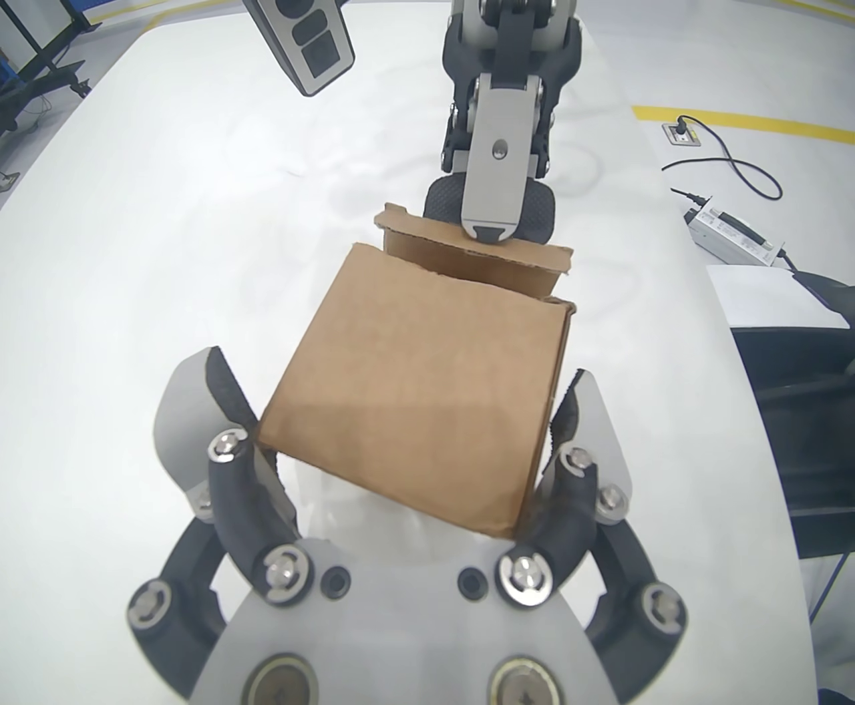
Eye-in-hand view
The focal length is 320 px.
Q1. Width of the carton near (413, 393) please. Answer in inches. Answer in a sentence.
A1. That'd be about 3.3 inches.

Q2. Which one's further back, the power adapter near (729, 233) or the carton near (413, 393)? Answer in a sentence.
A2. The power adapter is deeper.

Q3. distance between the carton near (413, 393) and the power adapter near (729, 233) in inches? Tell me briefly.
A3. approx 49.4 inches

